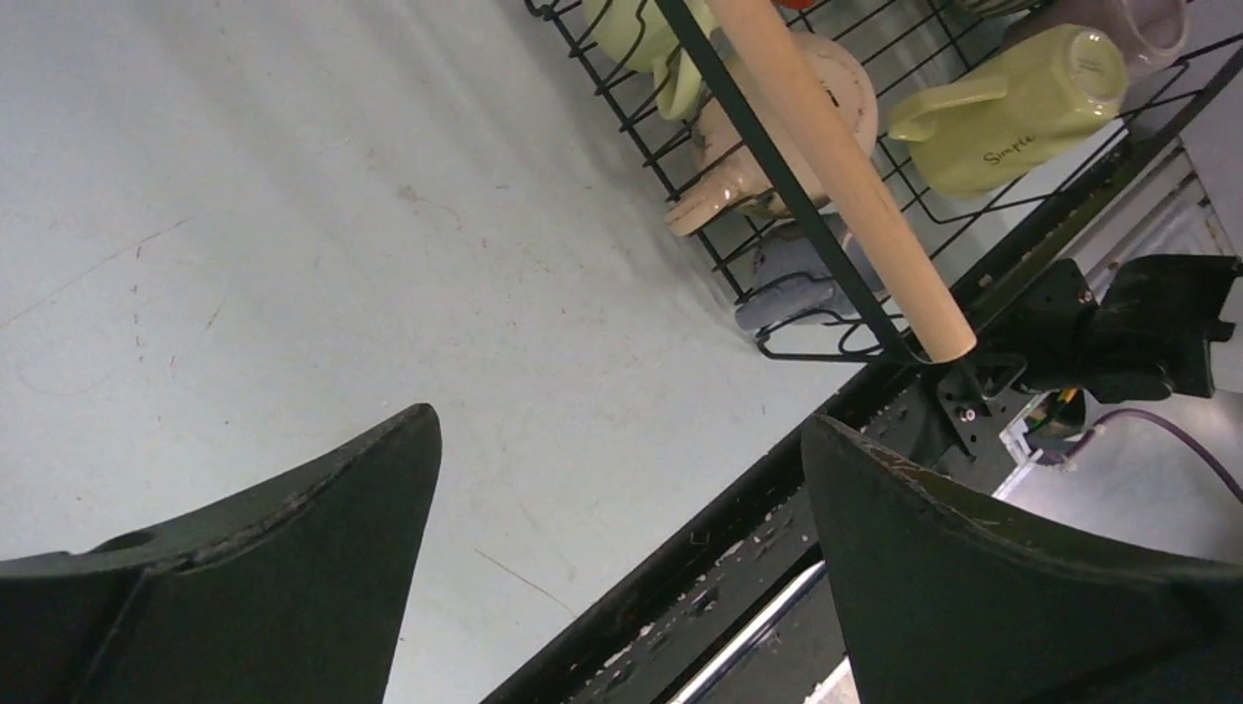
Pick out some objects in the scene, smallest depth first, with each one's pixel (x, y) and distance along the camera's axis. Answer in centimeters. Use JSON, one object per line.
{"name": "beige ceramic mug", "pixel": [735, 178], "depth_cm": 34.6}
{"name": "beige ceramic mug", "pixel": [633, 34], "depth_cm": 34.7}
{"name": "mauve mug", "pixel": [790, 279], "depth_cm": 36.7}
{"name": "yellow-green mug", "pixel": [1037, 100], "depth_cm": 38.1}
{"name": "black wire dish rack", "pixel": [905, 47], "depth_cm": 49.5}

